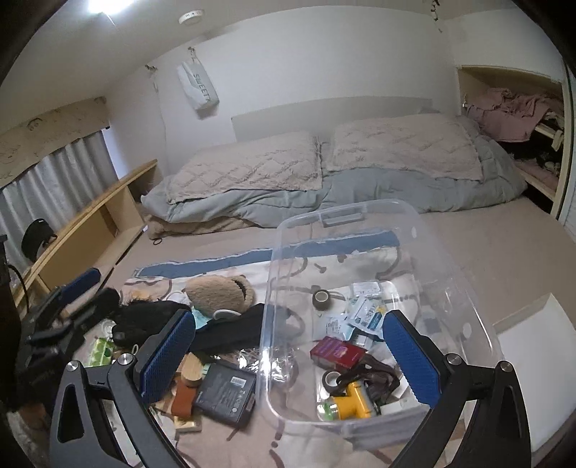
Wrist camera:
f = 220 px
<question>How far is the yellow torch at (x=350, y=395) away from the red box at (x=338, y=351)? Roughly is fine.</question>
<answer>Roughly 9 cm in a straight line.</answer>
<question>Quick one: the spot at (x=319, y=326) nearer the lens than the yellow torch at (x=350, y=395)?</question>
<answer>No</answer>
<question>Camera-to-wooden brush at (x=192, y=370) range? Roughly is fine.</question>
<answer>Around 36 cm.</answer>
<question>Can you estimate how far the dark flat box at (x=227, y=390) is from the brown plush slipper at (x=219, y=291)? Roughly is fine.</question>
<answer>About 20 cm, straight-line.</answer>
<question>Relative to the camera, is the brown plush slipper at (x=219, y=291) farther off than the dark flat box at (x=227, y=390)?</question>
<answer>Yes</answer>
